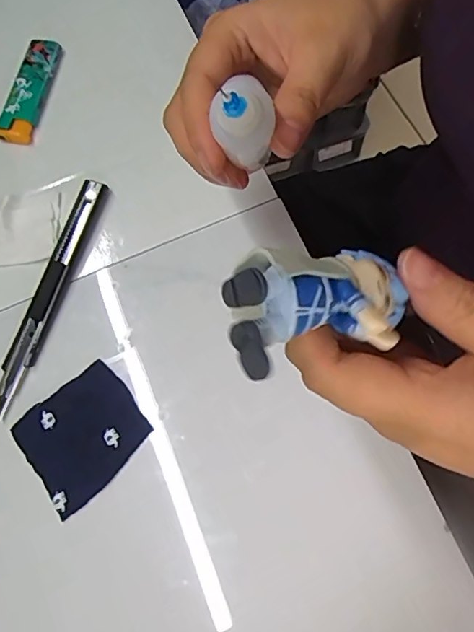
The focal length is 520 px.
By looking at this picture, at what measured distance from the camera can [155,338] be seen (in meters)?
0.292

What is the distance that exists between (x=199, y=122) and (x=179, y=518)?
0.193 meters

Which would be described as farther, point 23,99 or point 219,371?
point 23,99

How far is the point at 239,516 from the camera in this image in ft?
0.885

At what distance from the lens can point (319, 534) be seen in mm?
267

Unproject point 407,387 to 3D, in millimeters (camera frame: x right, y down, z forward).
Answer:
(49, 20, 151)

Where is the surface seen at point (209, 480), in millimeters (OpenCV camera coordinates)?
(-14, 84, 273)

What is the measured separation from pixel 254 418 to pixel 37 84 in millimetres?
259

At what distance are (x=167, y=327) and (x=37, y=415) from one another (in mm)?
84

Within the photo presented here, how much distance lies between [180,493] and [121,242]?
0.478 ft

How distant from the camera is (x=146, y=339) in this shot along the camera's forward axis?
11.49 inches

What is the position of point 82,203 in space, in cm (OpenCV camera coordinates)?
(-9.4, -6.9, 30.9)

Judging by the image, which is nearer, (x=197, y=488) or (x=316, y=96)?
(x=316, y=96)

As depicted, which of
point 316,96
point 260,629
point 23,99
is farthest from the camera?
point 23,99

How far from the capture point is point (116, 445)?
0.276 meters

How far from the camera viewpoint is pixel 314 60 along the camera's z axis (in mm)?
200

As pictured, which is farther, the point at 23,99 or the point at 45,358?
the point at 23,99

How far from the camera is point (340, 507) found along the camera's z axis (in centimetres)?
26.9

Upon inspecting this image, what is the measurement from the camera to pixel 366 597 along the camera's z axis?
10.02 inches

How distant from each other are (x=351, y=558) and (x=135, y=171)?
25.1cm

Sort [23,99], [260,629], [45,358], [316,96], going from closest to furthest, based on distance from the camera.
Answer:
1. [316,96]
2. [260,629]
3. [45,358]
4. [23,99]

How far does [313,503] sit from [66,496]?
12.6cm

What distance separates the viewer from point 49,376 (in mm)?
288
